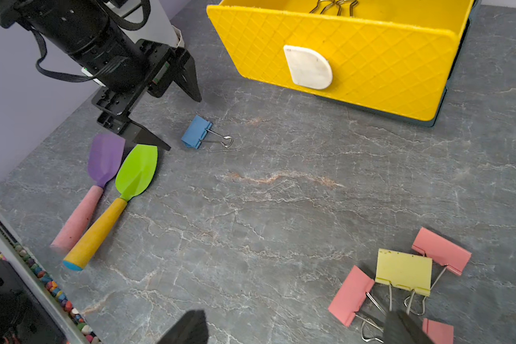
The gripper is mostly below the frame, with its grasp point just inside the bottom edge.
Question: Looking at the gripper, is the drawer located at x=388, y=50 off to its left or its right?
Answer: right

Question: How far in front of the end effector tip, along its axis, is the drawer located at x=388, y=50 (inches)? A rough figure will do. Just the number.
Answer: 5

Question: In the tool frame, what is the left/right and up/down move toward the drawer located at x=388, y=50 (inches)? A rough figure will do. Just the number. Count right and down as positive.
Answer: (2, -3)

